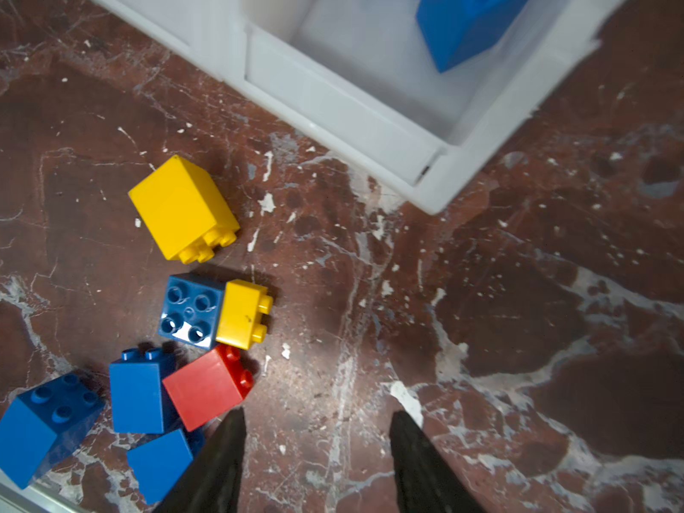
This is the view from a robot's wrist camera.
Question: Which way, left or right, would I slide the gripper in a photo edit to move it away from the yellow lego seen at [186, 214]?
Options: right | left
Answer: right

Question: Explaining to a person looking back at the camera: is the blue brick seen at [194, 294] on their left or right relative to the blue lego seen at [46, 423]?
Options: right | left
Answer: left

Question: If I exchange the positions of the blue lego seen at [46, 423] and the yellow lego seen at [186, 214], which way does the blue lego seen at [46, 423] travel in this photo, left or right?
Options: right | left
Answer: right

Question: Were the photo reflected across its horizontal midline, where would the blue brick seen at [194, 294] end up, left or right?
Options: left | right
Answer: left

